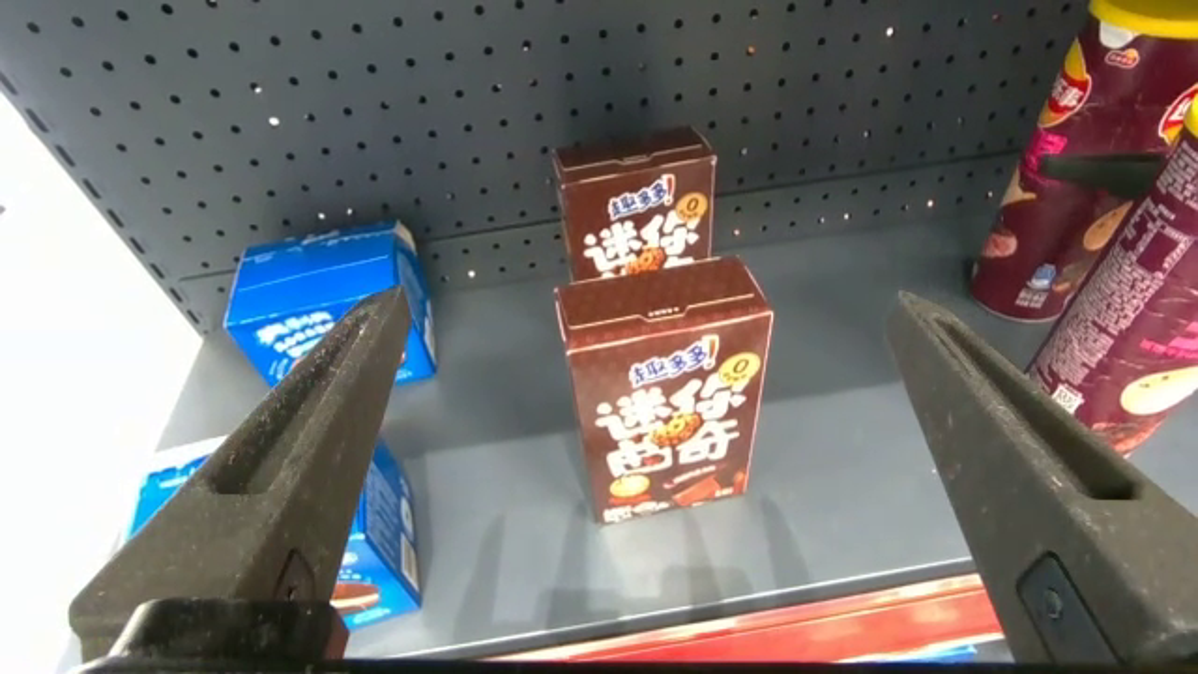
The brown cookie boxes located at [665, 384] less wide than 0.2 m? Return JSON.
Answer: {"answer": true}
